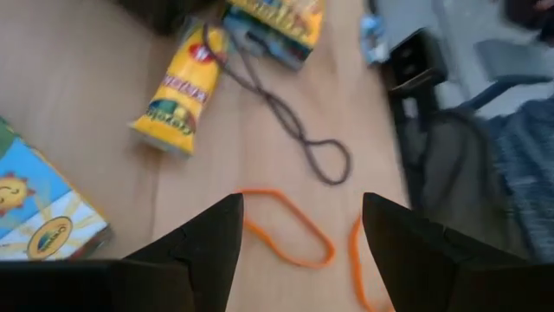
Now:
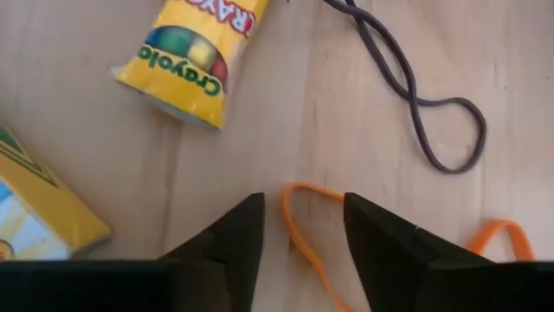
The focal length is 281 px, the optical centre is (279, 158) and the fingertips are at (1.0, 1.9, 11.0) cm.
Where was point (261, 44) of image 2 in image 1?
[209, 110]
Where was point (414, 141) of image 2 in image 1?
[308, 166]
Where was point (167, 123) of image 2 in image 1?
[150, 161]
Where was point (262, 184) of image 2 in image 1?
[217, 193]
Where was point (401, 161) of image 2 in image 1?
[303, 178]
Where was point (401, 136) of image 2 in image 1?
[300, 163]
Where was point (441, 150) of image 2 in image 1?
[326, 171]
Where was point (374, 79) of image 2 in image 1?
[280, 130]
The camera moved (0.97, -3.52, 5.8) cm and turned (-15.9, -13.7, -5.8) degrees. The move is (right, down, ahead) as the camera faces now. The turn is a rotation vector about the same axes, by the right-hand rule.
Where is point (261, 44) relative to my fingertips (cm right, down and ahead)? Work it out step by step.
In image 1: (209, 110)
Lens distortion: small
With the camera's turn undone = (209, 110) rotated by (15.9, 13.7, 5.8) degrees = (284, 22)
Parallax in x = 284 − 261 = 23 px
Pixels from centre = 284 − 279 = 5 px
Depth = (focal length × move right − pixels from centre × move ahead) ÷ parallax = (281 × 0.97 − 5 × 5.8) ÷ 23 = (272.57 − 29) ÷ 23 = 243.57 ÷ 23 = 10.6 cm
Right of the camera = (x − centre x) × depth ÷ focal length = (261 − 279) × 10.6 ÷ 281 = -0.7 cm
Down from the camera = (y − centre y) × depth ÷ focal length = (44 − 158) × 10.6 ÷ 281 = -4.3 cm
Offset = (right, down, depth) − fingertips = (-0.7, -4.3, 10.6) − (1.0, 1.9, 11.0) = (-1.7, -6.2, -0.4) cm
Between the fingers? no
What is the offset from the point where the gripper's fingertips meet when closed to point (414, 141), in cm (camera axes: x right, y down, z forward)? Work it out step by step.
In image 1: (308, 166)
Lens distortion: small
With the camera's turn undone = (308, 166) rotated by (15.9, 13.7, 5.8) degrees = (385, 91)
Parallax in y = 91 − 141 = -50 px
Pixels from centre = 91 − 158 = -67 px
Depth = (focal length × move down − pixels from centre × move ahead) ÷ parallax = (281 × (-3.52) − (-67) × 5.8) ÷ (-50) = (-989.12 − (-388.6)) ÷ (-50) = -600.52 ÷ (-50) = 12.0 cm
Right of the camera = (x − centre x) × depth ÷ focal length = (414 − 279) × 12.0 ÷ 281 = 5.8 cm
Down from the camera = (y − centre y) × depth ÷ focal length = (141 − 158) × 12.0 ÷ 281 = -0.7 cm
Offset = (right, down, depth) − fingertips = (5.8, -0.7, 12.0) − (1.0, 1.9, 11.0) = (4.8, -2.6, 1.0) cm
Between the fingers? no
